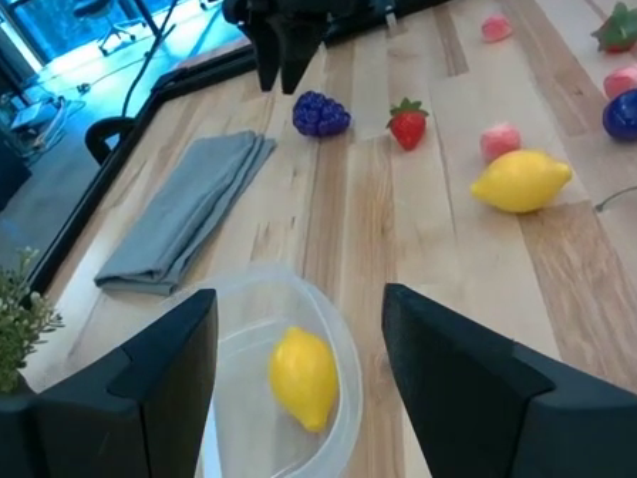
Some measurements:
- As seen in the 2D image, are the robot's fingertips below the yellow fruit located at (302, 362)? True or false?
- false
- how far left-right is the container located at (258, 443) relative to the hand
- 0.3 in left
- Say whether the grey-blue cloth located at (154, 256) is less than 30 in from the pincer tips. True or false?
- true
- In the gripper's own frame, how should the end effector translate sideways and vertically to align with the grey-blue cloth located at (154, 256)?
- 4.3 in left and 4.9 in down
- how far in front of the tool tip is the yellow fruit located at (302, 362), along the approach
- roughly 5.1 in
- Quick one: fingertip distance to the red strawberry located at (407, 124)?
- roughly 14.5 in
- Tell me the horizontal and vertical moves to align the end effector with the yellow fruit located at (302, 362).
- 0.7 in right and 4.4 in down
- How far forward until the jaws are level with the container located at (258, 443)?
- roughly 5.2 in
